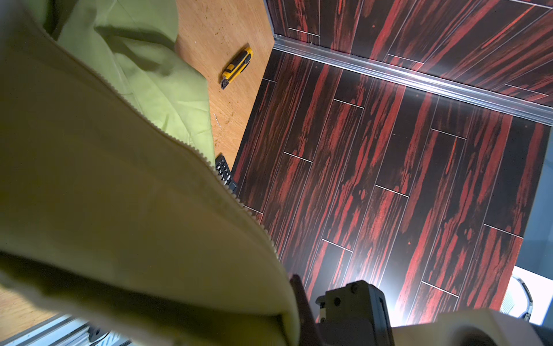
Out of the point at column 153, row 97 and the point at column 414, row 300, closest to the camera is the point at column 153, row 97.
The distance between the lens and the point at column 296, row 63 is 725 mm.
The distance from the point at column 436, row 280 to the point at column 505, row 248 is 220 mm.
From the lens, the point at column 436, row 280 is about 616 mm away.
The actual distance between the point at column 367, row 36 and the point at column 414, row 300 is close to 779 mm.
